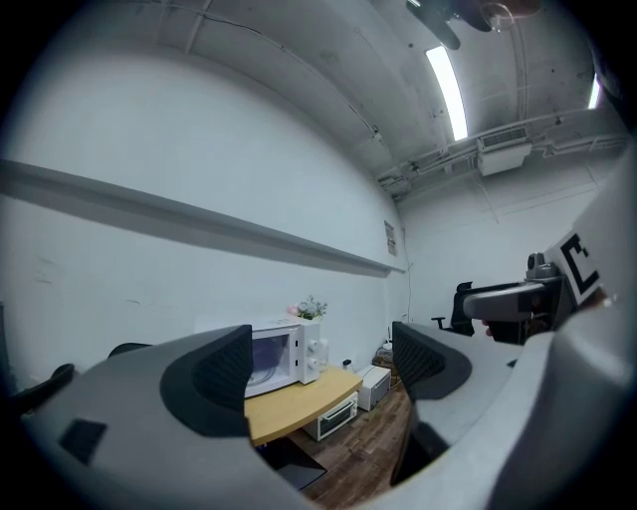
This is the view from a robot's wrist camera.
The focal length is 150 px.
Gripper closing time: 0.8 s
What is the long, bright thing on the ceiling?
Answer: a light
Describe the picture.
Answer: A fisheye view between two grey gripper fingers shows a white-walled room with a white microwave on a wooden table, a dark wood floor and a black office chair in the background.
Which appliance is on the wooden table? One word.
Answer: Microwave
Check which of the point at column 347, row 336 and the microwave at pixel column 283, row 352 is farther from the camera. Return JSON.
Answer: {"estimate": "point at column 347, row 336"}
How far away does the point at column 235, row 170 sit from the point where this was shot in feet? Return JSON.
Answer: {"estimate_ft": 2.6}
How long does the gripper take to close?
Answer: 0.8 s
